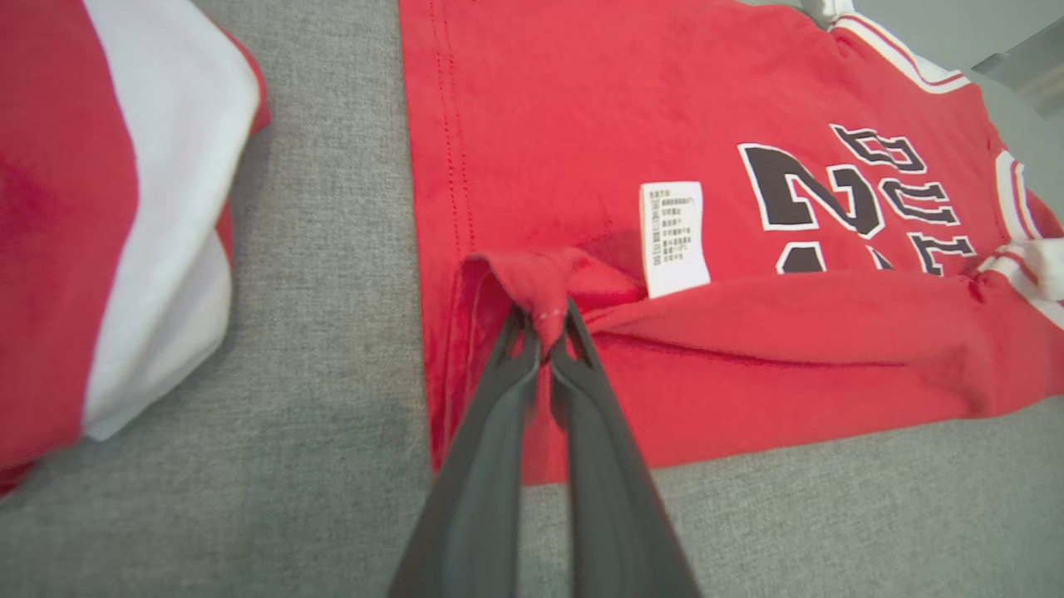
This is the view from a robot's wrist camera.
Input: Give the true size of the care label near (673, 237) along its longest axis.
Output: about 0.033 m
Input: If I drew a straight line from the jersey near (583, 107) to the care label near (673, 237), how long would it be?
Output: about 0.072 m
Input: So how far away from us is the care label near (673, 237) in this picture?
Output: about 0.120 m
